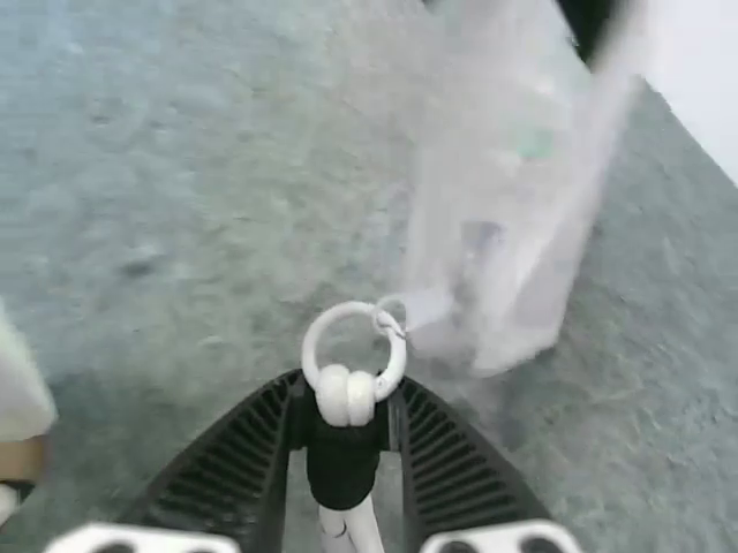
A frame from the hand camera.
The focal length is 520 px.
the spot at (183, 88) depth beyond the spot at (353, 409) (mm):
203
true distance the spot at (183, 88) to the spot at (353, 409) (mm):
275
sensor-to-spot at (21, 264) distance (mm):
240
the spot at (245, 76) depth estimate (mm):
339
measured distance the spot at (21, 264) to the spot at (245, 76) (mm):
177
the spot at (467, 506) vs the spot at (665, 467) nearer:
spot at (467, 506)
